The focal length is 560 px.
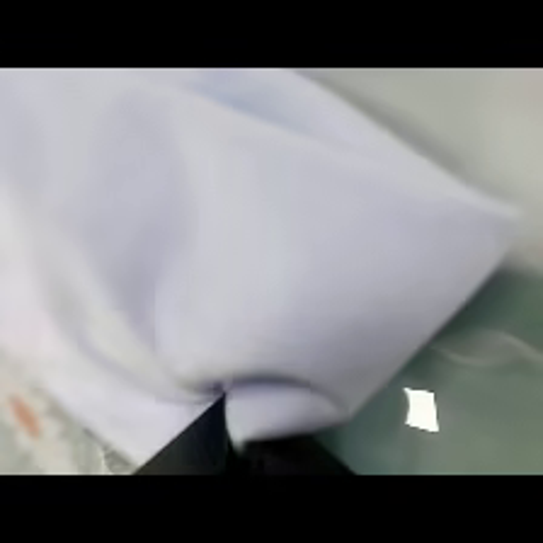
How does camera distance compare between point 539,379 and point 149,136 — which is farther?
point 149,136

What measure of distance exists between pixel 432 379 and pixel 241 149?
9.3cm

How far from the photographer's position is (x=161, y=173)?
201mm

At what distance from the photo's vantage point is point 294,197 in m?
0.17

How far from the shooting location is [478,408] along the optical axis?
0.16 m

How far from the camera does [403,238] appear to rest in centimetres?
15.4

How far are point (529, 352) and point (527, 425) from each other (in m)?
0.02

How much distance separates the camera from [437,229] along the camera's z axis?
0.485 ft

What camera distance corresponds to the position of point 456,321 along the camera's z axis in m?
0.16

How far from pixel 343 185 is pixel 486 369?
2.55 inches

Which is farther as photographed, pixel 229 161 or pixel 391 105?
pixel 229 161

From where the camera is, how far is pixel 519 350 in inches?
5.43

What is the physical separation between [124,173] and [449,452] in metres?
0.15

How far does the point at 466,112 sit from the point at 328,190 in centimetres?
5.1

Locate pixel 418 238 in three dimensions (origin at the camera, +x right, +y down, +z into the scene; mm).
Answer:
(50, -17, 152)

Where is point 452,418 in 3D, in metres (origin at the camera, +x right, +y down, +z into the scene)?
(0.065, 0.035, 0.167)

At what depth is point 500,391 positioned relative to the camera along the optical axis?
14.9 centimetres

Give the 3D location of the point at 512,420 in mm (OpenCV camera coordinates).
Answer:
(73, 31, 147)

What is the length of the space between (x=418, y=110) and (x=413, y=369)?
3.17 inches

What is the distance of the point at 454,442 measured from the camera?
169mm
